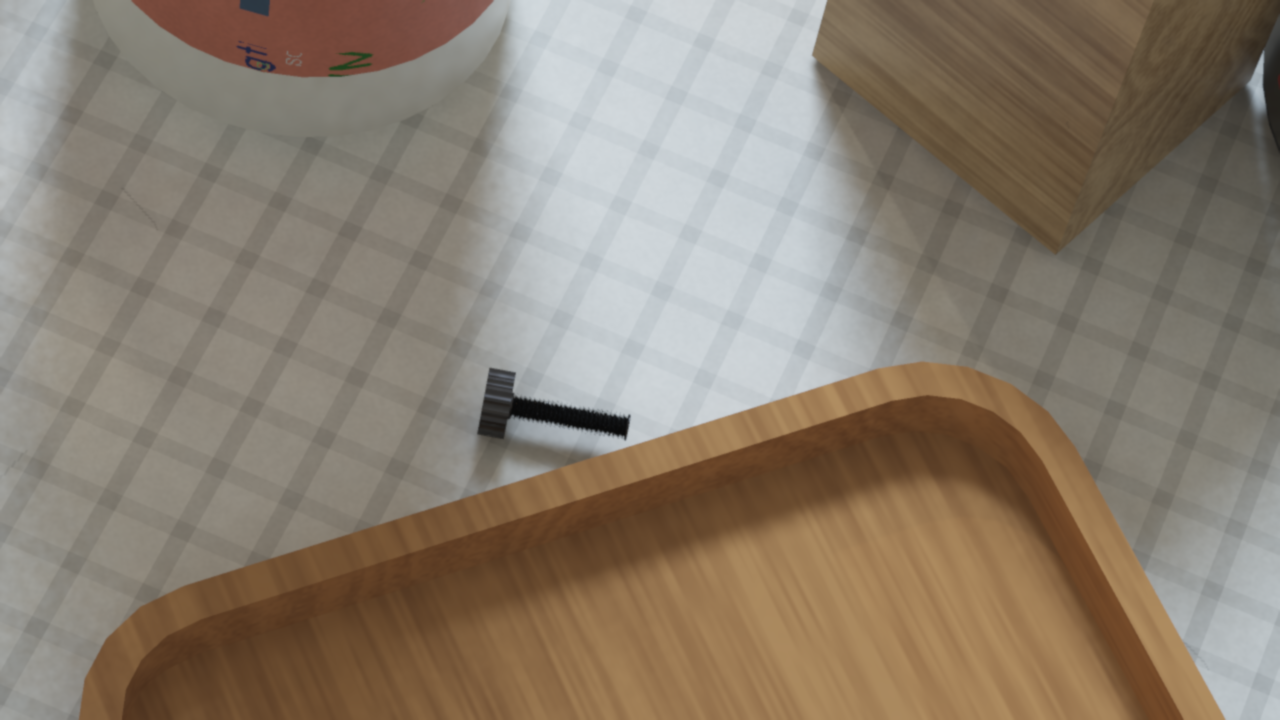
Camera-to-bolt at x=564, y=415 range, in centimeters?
58.4
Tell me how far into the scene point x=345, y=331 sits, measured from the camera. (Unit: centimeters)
59.3
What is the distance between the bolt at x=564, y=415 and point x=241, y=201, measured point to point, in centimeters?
5.9
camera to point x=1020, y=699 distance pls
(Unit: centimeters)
57.2
